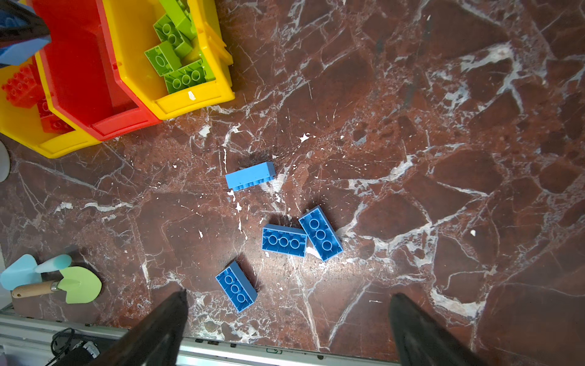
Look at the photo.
Operator: To reach the red container at <88, 95>, which vertical direction in the picture must the blue lego at <232, 280> travel?
Robot: Up
Operator: Is the blue lego at <232, 280> narrow enough for a parallel gripper with a 2.6 inches stroke? (yes/no)
Robot: Yes
Operator: What horizontal direction, left or right, takes the blue lego at <232, 280> to the red container at <88, 95> in this picture?
Robot: Left
